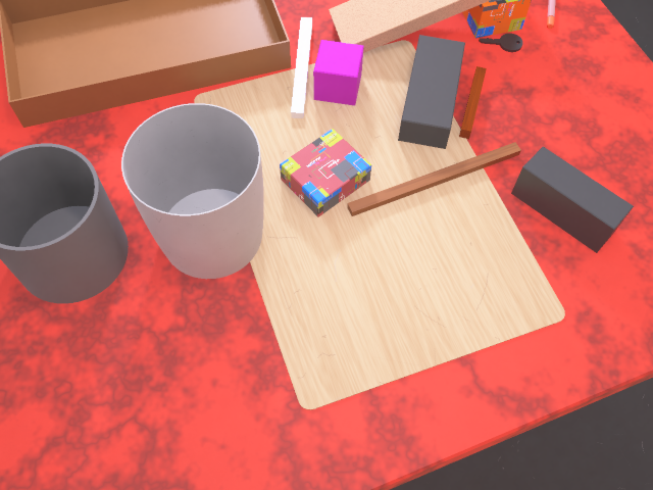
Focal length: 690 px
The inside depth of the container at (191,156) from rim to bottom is 108 mm.
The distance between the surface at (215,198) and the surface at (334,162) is 111 mm.
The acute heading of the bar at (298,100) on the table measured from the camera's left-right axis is 87°.
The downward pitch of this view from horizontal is 61°.
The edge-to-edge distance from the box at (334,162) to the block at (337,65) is 50 mm.
